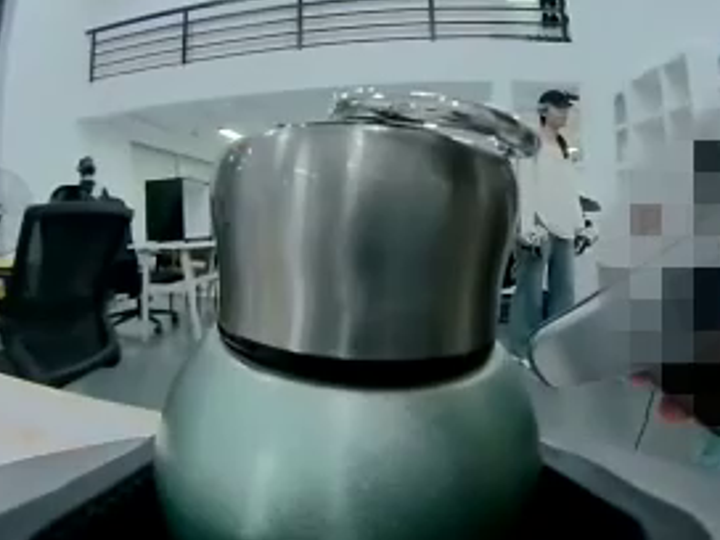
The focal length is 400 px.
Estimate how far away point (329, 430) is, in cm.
7.8
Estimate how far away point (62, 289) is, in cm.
109.3
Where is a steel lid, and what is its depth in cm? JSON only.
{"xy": [363, 231], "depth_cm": 7.9}
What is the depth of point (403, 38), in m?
3.969
